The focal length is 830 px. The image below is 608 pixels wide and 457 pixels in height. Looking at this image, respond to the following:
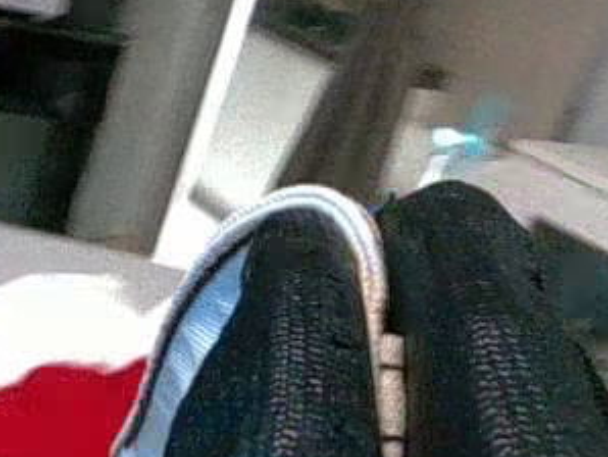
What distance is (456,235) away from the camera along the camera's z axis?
0.265 ft

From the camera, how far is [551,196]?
1.087 m

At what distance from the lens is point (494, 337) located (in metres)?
0.067

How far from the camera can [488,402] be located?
6.3 centimetres

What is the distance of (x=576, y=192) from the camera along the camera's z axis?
1.064 metres

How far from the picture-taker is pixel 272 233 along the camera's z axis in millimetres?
84

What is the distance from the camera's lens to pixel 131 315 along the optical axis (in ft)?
2.160

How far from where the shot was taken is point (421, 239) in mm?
83
